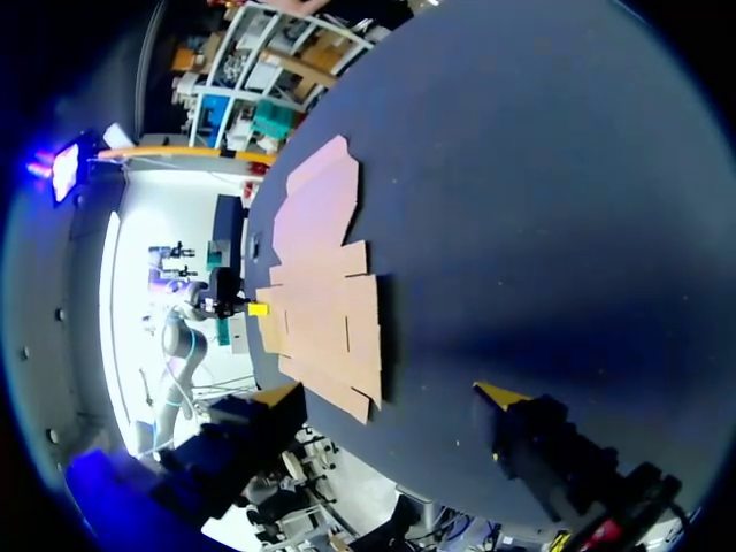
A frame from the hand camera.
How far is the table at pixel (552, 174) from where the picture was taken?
about 12.1 centimeters
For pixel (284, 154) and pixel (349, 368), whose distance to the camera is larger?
pixel (284, 154)
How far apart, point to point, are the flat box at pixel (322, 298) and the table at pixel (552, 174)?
about 30.1 centimeters
